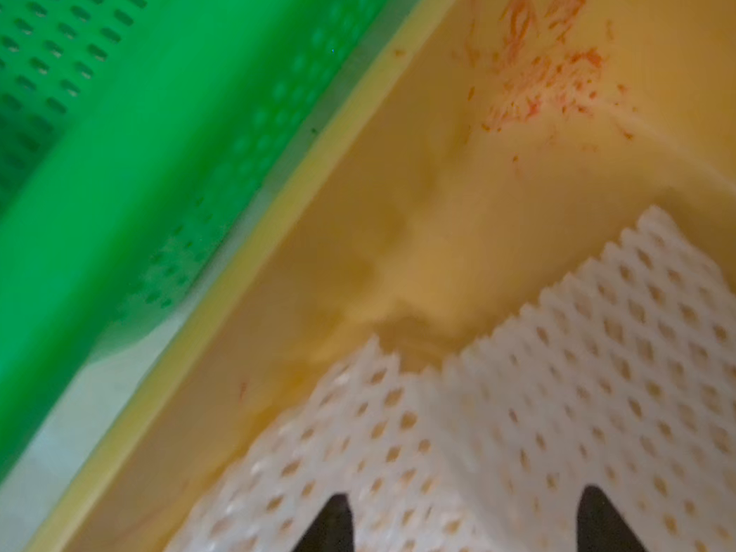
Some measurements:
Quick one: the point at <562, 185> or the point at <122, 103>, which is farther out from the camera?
the point at <562, 185>
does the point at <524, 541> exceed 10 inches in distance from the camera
no
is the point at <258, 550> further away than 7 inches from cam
no
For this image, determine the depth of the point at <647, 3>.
roughly 4.1 inches
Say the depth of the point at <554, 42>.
roughly 4.8 inches
